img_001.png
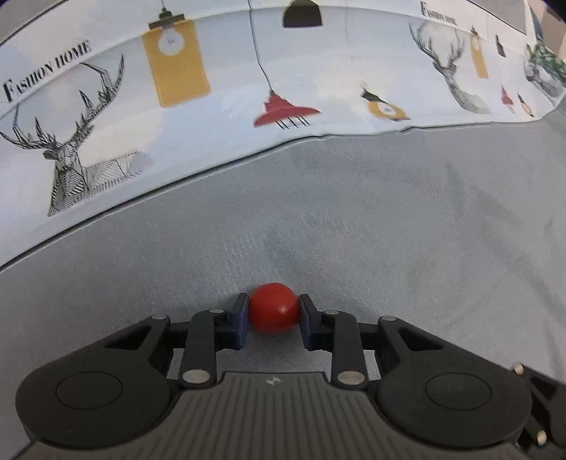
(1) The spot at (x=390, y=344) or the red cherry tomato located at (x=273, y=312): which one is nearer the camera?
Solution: spot at (x=390, y=344)
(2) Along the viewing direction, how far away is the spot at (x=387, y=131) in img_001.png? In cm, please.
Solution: 26.1
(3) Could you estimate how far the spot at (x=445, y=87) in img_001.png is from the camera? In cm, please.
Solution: 34.2
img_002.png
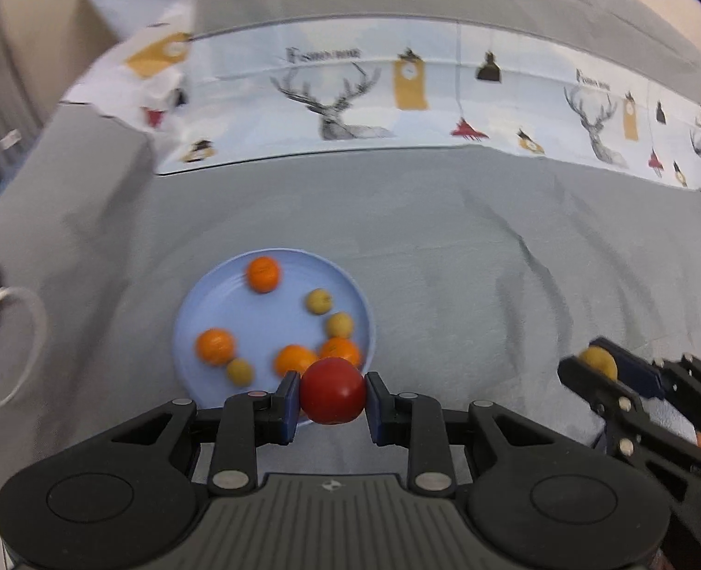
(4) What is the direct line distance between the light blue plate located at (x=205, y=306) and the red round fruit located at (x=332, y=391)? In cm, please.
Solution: 25.8
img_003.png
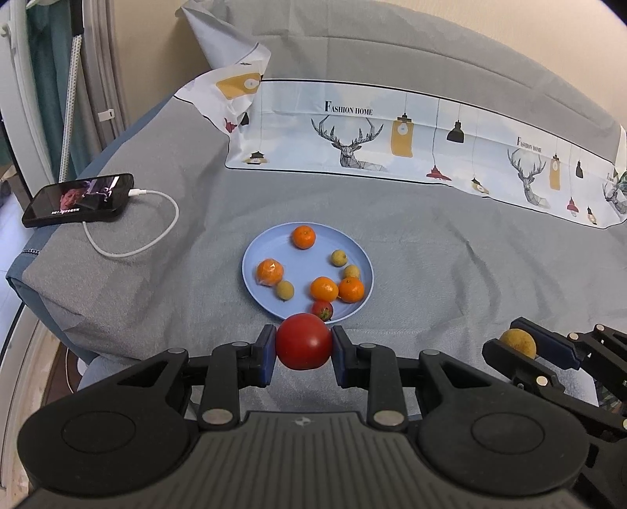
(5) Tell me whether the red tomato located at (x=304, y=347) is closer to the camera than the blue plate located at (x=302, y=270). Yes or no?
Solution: Yes.
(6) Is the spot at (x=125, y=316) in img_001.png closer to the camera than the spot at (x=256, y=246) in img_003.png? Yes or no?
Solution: Yes.
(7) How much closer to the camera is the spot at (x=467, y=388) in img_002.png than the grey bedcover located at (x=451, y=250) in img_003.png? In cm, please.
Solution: 20.0
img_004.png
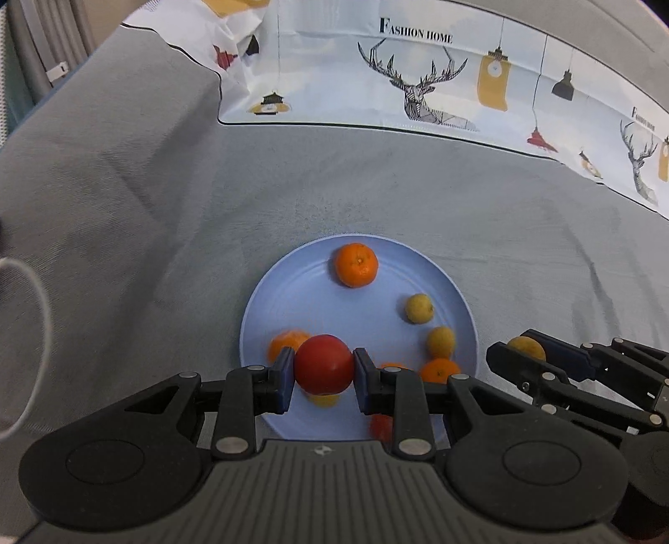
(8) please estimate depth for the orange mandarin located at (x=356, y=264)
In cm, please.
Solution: 26.3
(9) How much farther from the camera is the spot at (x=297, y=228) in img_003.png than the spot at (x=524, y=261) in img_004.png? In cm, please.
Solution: 16.6
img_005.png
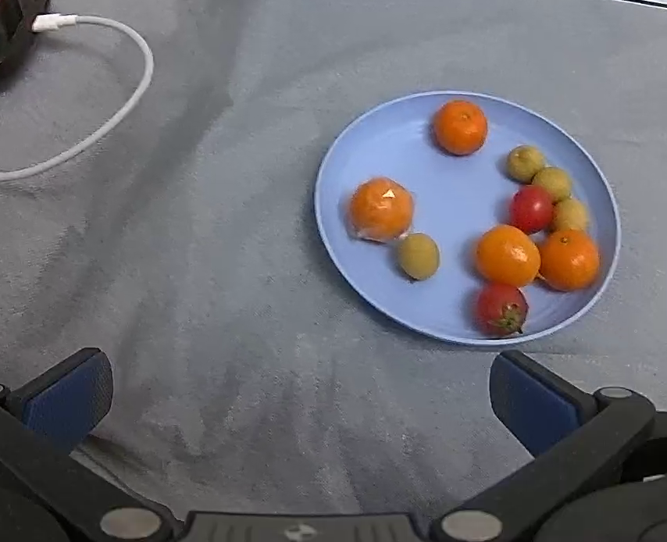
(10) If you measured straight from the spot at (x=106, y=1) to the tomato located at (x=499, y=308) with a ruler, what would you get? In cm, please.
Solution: 28.2
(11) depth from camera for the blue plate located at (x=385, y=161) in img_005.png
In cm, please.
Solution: 39.3
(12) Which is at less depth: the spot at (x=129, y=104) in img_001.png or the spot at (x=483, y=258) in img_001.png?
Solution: spot at (x=483, y=258) in img_001.png
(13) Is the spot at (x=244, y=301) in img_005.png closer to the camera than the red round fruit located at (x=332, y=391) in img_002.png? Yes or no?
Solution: No.
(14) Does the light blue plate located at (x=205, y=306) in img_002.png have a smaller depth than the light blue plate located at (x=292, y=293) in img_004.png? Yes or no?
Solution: No.
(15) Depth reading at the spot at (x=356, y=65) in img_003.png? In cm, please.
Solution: 60.7
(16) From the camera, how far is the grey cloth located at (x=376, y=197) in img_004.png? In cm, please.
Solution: 33.8
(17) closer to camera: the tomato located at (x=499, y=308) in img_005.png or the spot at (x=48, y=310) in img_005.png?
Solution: spot at (x=48, y=310) in img_005.png
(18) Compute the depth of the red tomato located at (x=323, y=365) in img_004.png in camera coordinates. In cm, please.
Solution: 13.2
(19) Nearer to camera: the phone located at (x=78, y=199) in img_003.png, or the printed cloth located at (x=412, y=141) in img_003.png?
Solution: phone
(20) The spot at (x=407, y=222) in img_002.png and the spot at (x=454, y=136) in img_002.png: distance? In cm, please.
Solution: 24.9
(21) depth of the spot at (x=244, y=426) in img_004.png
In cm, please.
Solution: 6.8
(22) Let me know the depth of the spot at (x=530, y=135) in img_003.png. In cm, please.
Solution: 66.0
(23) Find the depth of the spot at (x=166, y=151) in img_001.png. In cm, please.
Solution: 23.0
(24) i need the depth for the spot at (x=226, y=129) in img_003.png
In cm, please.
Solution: 59.5
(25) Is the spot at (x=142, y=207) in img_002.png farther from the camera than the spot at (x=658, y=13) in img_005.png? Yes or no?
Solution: No.
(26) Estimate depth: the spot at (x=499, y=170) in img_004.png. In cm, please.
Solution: 38.0
